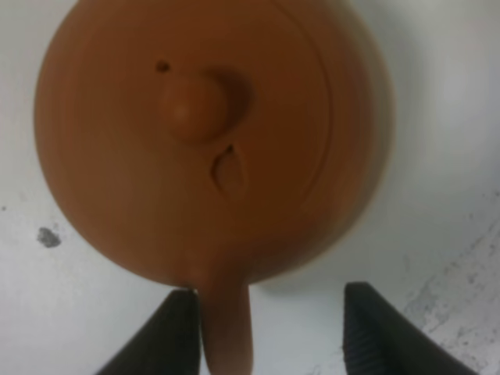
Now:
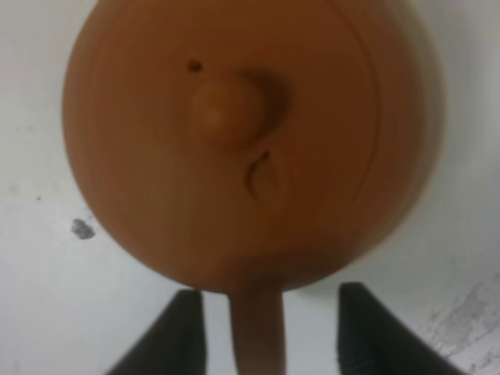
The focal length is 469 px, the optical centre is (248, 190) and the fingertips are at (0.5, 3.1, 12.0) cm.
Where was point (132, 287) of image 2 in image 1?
[101, 293]
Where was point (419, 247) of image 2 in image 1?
[374, 245]
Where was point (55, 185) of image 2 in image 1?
[20, 194]
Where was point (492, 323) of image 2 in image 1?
[444, 315]
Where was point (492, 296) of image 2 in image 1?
[443, 289]
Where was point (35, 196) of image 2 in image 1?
[1, 206]
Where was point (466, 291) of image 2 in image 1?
[419, 285]
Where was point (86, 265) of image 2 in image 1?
[53, 273]
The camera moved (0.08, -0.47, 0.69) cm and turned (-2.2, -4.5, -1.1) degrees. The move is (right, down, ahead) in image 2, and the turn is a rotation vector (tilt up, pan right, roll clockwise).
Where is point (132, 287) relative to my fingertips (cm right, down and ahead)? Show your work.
Match in image 1: (101, 293)
Lens distortion: small
Corrected for the turn = (101, 293) rotated by (2.2, 4.5, 1.1) degrees = (140, 270)
Shift in y = 270 − 287 = -17 px
Pixels from centre = 270 − 190 = 80 px
Depth = (focal length × move down − pixels from centre × move ahead) / shift = (469 × (-0.47) − 80 × 0.69) / (-17) = (-220.43 − 55.2) / (-17) = -275.63 / (-17) = 16.2 cm
Right of the camera = (x − centre x) × depth / focal length = (132 − 248) × 16.2 / 469 = -4.0 cm
Down from the camera = (y − centre y) × depth / focal length = (287 − 190) × 16.2 / 469 = 3.4 cm
From the fingertips = (right, down, depth) − fingertips = (-4.0, 3.4, 16.2) − (0.5, 3.1, 12.0) = (-4.5, 0.3, 4.2) cm
Would closing now pinch that exact spot? no
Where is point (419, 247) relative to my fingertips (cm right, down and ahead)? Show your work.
Match in image 1: (374, 245)
Lens distortion: small
Corrected for the turn = (374, 245) rotated by (2.2, 4.5, 1.1) degrees = (413, 231)
Shift in y = 231 − 247 = -16 px
Pixels from centre = 231 − 190 = 41 px
Depth = (focal length × move down − pixels from centre × move ahead) / shift = (469 × (-0.47) − 41 × 0.69) / (-16) = (-220.43 − 28.29) / (-16) = -248.72 / (-16) = 15.5 cm
Right of the camera = (x − centre x) × depth / focal length = (419 − 248) × 15.5 / 469 = 5.7 cm
Down from the camera = (y − centre y) × depth / focal length = (247 − 190) × 15.5 / 469 = 1.9 cm
From the fingertips = (right, down, depth) − fingertips = (5.7, 1.9, 15.5) − (0.5, 3.1, 12.0) = (5.2, -1.2, 3.5) cm
Would closing now pinch that exact spot? no
